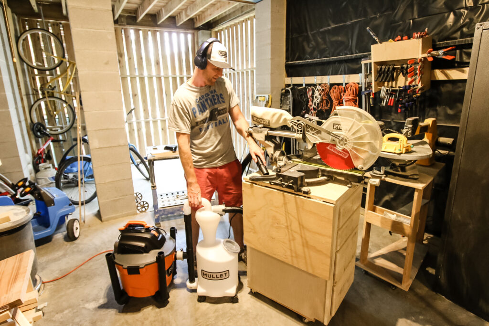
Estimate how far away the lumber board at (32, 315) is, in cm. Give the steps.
Opposite edges: (27, 320), (41, 310)
Physical size across the line of sight ~ 11.4 cm
Size in the image = sqrt((41 - 27)**2 + (320 - 310)**2) = 17 px
Focal length ~ 280 px
Distance from the camera = focal length * physical size / size in the image = 280 * 11.4 / 17 = 187.8 cm
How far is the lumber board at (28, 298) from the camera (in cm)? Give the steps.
Opposite edges: (19, 306), (37, 302)
Physical size across the line of sight ~ 12.7 cm
Size in the image = sqrt((37 - 19)**2 + (306 - 302)**2) = 18 px
Distance from the camera = focal length * physical size / size in the image = 280 * 12.7 / 18 = 197.6 cm
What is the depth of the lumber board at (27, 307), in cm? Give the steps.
Opposite edges: (19, 308), (37, 305)
Physical size across the line of sight ~ 12.5 cm
Size in the image = sqrt((37 - 19)**2 + (308 - 305)**2) = 18 px
Distance from the camera = focal length * physical size / size in the image = 280 * 12.5 / 18 = 194.4 cm
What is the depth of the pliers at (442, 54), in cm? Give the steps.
Opposite edges: (427, 58), (454, 56)
Physical size across the line of sight ~ 21.6 cm
Size in the image = sqrt((454 - 427)**2 + (58 - 56)**2) = 27 px
Distance from the camera = focal length * physical size / size in the image = 280 * 21.6 / 27 = 224.0 cm
